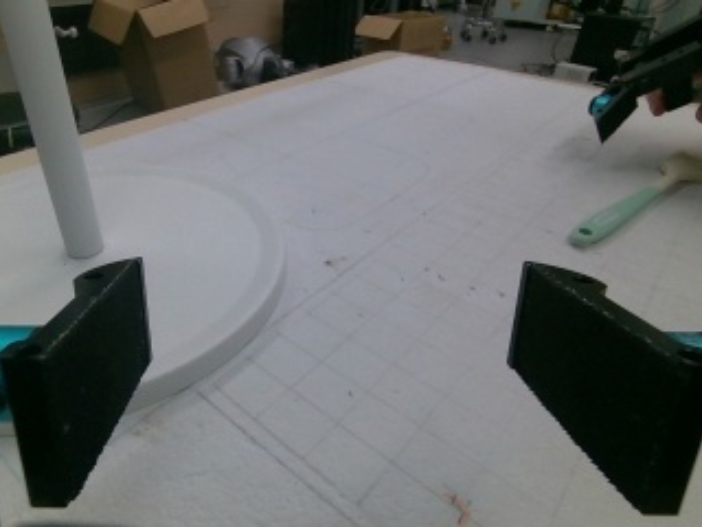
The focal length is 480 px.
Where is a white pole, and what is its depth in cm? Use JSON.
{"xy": [58, 161], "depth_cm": 21.5}
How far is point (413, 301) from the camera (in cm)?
23.6
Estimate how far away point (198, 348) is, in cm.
19.5
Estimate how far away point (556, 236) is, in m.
0.287
